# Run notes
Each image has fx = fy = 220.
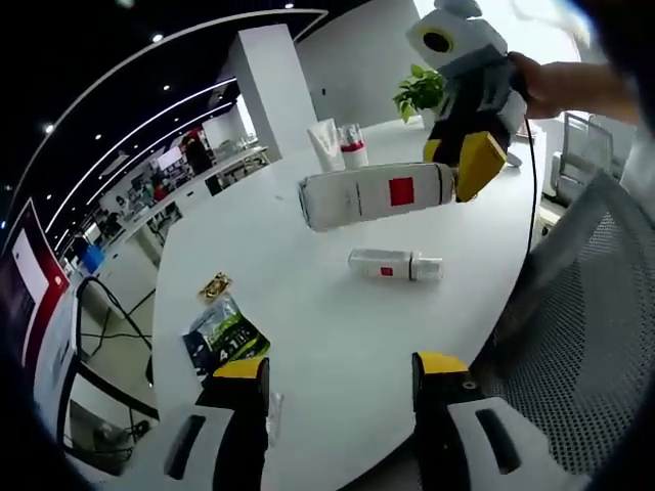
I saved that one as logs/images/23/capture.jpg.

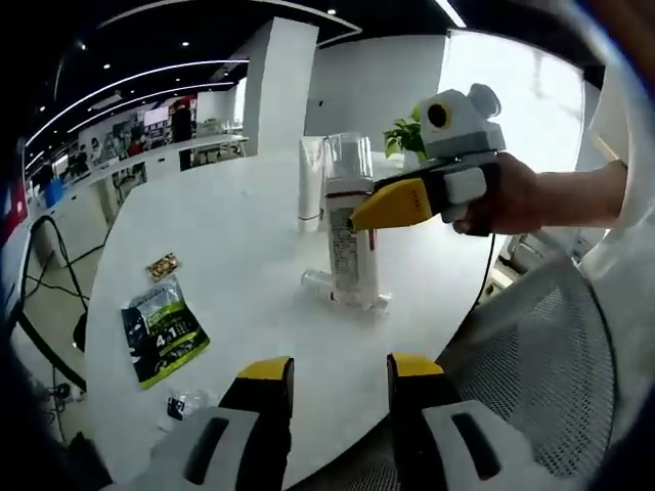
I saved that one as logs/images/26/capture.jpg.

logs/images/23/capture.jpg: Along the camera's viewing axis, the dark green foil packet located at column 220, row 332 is 11 inches out.
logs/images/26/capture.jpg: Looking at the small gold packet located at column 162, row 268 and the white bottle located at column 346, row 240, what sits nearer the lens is the white bottle.
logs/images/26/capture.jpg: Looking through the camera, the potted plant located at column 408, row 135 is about 37 inches away.
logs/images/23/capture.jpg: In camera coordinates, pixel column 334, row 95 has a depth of 104 inches.
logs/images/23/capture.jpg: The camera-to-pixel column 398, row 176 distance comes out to 4 inches.
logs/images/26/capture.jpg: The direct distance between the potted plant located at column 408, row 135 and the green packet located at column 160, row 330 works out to 47 inches.
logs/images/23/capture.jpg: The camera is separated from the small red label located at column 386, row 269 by 11 inches.
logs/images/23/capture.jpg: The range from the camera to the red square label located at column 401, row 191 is 4 inches.
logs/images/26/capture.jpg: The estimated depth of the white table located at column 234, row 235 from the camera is 15 inches.
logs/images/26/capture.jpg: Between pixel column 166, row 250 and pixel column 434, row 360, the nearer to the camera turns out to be pixel column 434, row 360.
